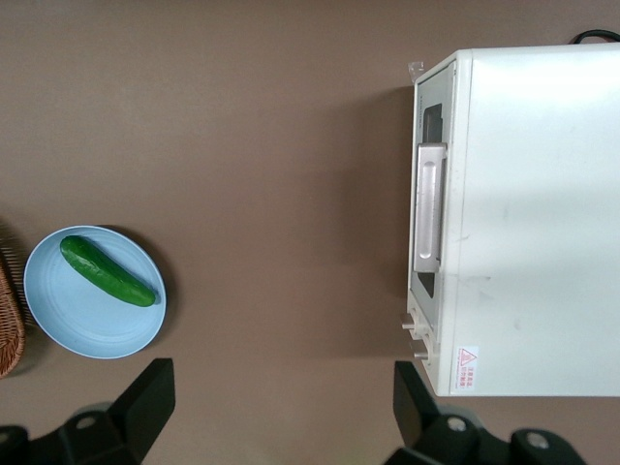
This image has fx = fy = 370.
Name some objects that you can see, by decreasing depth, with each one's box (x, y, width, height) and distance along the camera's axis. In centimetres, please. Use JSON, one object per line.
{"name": "light blue plate", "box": [24, 226, 142, 132], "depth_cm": 61.7}
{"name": "brown wicker basket", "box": [0, 256, 25, 122], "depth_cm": 59.9}
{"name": "green cucumber", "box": [60, 235, 96, 72], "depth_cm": 55.8}
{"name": "white toaster oven", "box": [403, 44, 217, 352], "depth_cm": 37.7}

